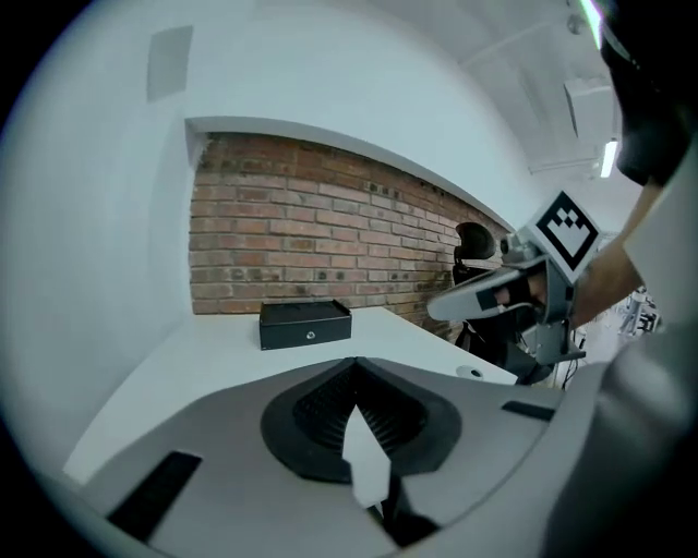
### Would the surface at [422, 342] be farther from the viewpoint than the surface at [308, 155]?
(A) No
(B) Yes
(A)

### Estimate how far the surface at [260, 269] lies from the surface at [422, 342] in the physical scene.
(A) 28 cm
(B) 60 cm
(B)

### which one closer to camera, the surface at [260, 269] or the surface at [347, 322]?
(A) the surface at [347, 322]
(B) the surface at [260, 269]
(A)

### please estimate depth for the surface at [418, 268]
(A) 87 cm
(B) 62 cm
(A)

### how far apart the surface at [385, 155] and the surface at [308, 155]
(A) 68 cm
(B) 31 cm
(B)

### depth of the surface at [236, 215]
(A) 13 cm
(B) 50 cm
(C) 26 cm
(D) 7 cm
(B)

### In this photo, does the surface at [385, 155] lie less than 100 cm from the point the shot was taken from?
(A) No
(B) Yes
(B)

